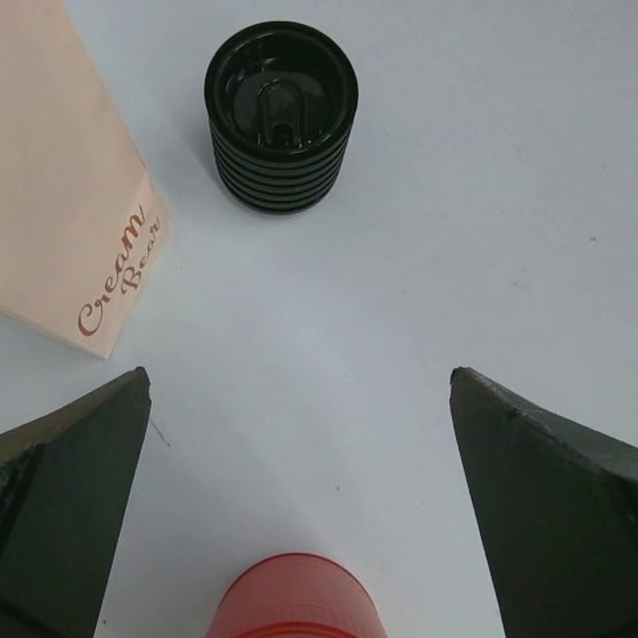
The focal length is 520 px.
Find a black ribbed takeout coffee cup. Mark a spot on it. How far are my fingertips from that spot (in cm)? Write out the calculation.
Where the fingertips would meet: pixel (297, 385), depth ≈ 14.9 cm
Black ribbed takeout coffee cup: pixel (279, 83), depth ≈ 32.0 cm
Ahead = object depth - fingertip depth = 32.0 - 14.9 = 17.1 cm
Right of the fingertips ≈ -1.3 cm
Down from the fingertips ≈ -16.6 cm
Straight-line distance = √(ahead² + right² + down²) = √(17.1² + (-1.3)² + (-16.6)²) = 23.9 cm
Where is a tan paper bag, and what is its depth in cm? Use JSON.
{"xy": [16, 205], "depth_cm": 21.1}
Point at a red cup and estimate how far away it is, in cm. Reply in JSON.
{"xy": [294, 594], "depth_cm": 23.4}
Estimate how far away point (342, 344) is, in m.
0.358
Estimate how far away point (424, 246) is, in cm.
37.5
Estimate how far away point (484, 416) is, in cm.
12.2
